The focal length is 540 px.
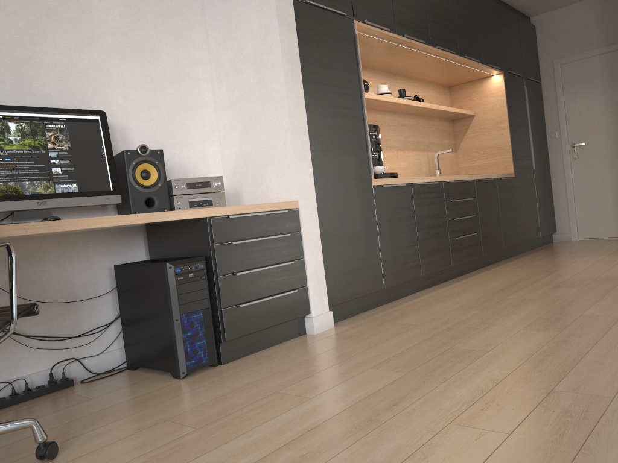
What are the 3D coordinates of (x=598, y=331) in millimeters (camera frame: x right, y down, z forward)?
(1279, 444, 2365)

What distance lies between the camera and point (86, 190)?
248cm

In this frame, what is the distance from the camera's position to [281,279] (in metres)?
2.82

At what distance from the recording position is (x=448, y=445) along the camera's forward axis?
56.9 inches

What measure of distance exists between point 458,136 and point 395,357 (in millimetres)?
4038

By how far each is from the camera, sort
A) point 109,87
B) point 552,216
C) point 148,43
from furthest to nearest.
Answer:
point 552,216 > point 148,43 > point 109,87

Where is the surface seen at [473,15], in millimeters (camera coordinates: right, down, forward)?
(1531, -2009, 4982)

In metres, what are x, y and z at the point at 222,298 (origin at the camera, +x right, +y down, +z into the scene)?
(-0.41, 0.32, 2.52)

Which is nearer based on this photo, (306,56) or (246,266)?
(246,266)

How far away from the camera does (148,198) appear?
2.65 m

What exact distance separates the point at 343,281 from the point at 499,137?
320cm

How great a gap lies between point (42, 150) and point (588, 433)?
2.33 m

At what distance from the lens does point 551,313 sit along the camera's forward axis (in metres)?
2.80

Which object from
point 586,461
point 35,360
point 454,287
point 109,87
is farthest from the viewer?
point 454,287

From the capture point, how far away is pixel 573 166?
6.25m

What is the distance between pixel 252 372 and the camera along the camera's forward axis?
2366 mm

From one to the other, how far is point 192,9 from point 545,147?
4.67 meters

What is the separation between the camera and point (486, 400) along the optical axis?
5.66ft

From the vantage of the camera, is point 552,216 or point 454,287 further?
point 552,216

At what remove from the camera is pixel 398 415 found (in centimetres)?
169

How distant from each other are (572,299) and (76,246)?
8.93ft

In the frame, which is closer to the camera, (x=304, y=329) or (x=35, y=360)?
(x=35, y=360)

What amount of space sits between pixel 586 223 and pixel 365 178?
3.97 meters
